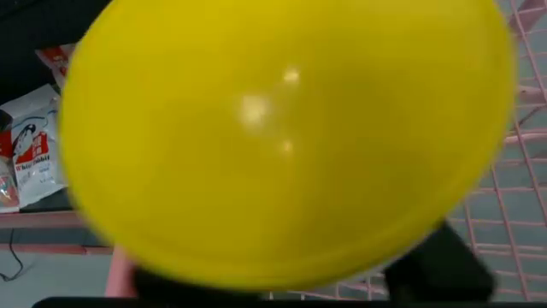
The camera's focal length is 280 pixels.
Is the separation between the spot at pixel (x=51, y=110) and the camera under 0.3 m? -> Nope.
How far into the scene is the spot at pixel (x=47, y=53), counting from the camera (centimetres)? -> 31.6 cm.
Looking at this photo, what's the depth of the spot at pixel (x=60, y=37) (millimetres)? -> Looks like 506 mm.
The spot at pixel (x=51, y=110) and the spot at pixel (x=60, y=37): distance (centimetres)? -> Close to 13.8 cm.
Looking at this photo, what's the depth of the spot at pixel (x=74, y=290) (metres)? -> Estimated at 1.056 m.
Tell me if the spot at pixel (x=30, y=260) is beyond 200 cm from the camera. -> Nope.
